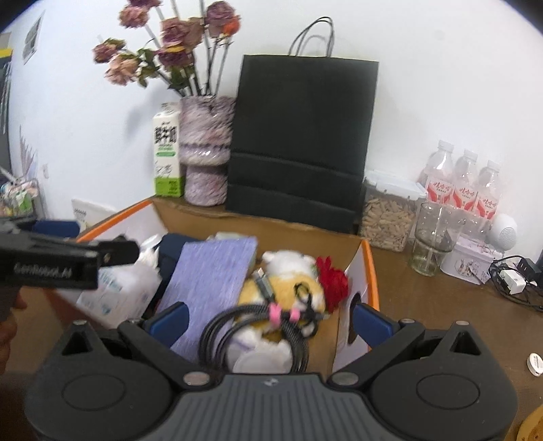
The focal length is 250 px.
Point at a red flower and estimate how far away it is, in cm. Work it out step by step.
Location: (334, 280)
Opposite edges: (327, 256), (339, 303)
Size in the image = √((339 - 327)² + (303 - 256)²) = 49 px
True size ≈ 5.6 cm
Depth = focal length × true size / size in the image = 250 × 5.6 / 49 = 28.6 cm
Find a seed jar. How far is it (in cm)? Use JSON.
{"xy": [390, 210], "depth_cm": 40.5}
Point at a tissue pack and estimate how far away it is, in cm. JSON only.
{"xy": [115, 292], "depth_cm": 20.1}
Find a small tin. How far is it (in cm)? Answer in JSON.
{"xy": [470, 260], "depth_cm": 35.4}
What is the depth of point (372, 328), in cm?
10.9
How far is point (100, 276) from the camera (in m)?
0.207
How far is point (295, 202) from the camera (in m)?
0.458
